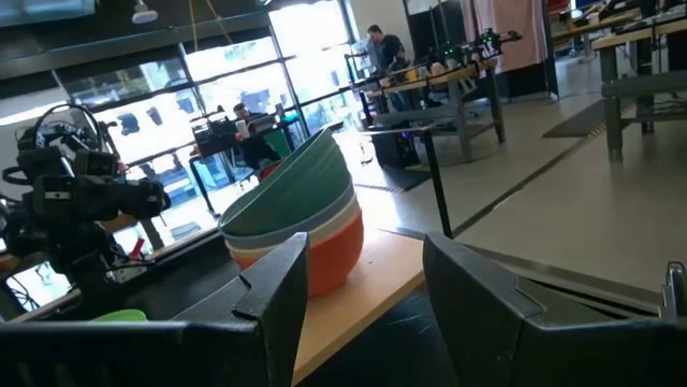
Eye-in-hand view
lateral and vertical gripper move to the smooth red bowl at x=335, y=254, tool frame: left: 1.7 cm, then down: 12.3 cm
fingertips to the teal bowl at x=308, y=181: 20.9 cm
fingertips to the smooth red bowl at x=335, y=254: 24.1 cm
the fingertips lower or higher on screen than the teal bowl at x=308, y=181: lower
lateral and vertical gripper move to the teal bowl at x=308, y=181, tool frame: left: 4.0 cm, then down: 4.5 cm
